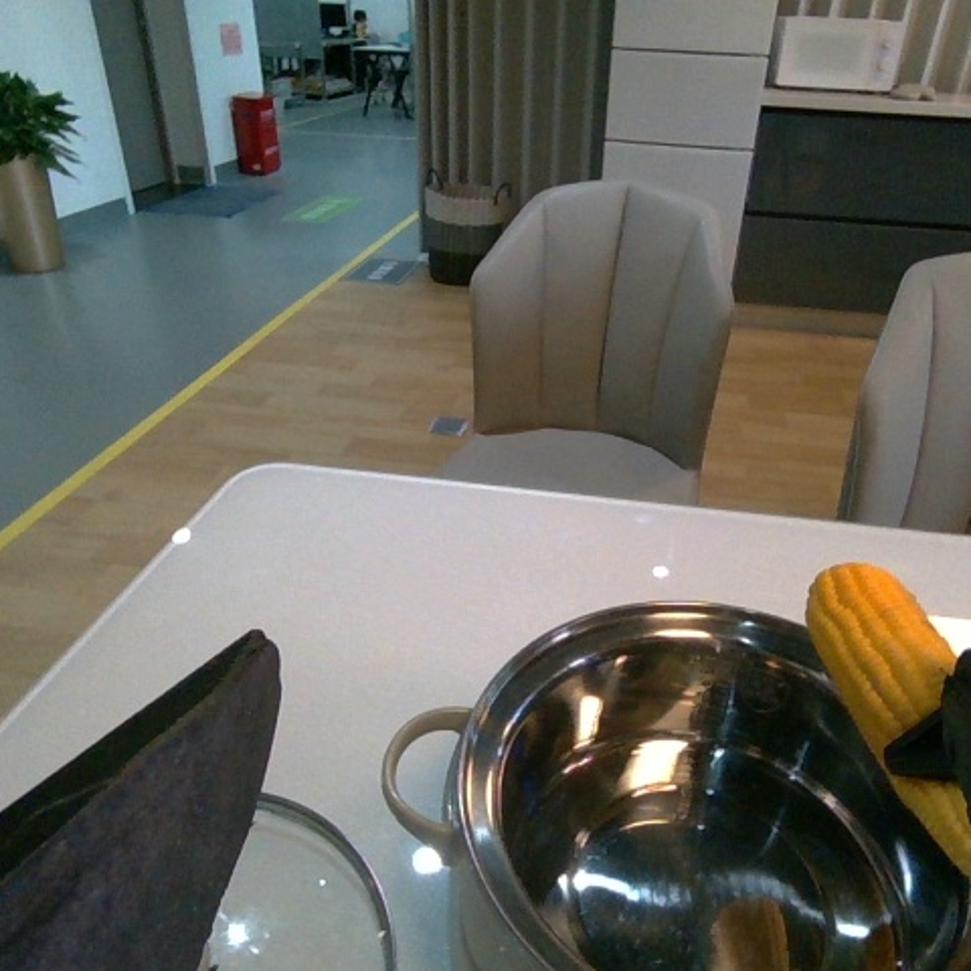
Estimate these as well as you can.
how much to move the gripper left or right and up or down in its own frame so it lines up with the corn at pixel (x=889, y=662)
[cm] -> Right: 13.0 cm / down: 14.4 cm.
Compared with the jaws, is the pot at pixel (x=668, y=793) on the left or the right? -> Right.
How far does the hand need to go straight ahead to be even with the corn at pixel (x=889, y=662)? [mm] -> 162 mm.
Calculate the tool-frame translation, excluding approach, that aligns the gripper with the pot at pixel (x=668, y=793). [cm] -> Right: 6.6 cm / down: 29.6 cm.
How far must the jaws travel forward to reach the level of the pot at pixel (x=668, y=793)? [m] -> 0.227 m.
